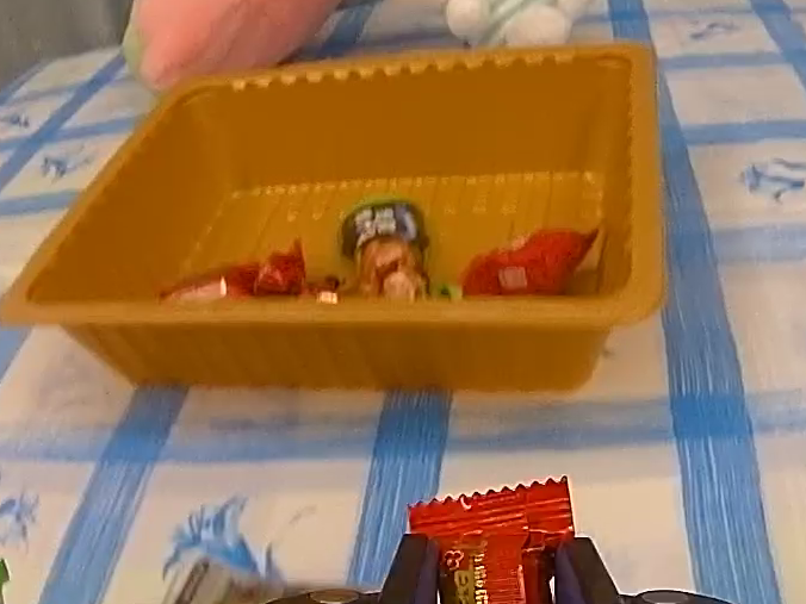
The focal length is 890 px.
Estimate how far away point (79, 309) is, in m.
0.326
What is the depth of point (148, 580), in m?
0.298
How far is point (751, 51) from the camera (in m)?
0.579
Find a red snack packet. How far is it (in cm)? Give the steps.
Pixel: (540, 260)
Opposite edges: (470, 263), (582, 261)
Size in pixels = √((582 − 470)² + (263 − 261)²) = 112 px
Real size ≈ 4.8 cm
Depth = focal length × real size ÷ size in pixels = 890 × 4.8 ÷ 112 = 38.1 cm
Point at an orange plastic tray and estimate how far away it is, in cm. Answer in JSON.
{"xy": [500, 142], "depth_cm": 45.9}
